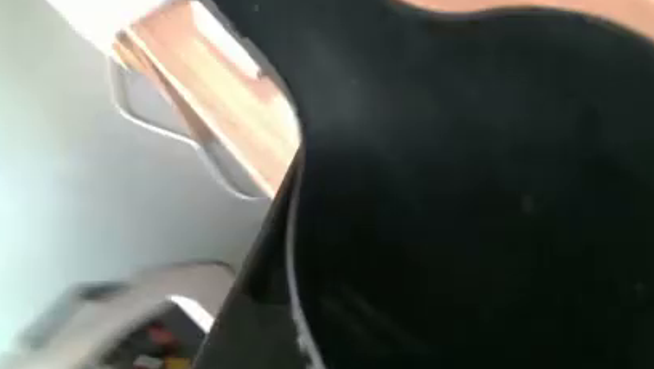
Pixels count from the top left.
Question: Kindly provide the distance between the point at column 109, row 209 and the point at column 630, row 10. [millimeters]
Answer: The distance is about 1194 mm.

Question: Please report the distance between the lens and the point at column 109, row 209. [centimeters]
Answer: The camera is 133.6 cm from the point at column 109, row 209.

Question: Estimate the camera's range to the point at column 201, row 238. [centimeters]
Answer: I'd say 127.8 cm.

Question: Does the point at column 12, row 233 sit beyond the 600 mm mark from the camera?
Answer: Yep.

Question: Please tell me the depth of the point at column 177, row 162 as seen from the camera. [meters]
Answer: Depth: 1.378 m.

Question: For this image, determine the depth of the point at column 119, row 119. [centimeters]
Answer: It's 145.6 cm away.

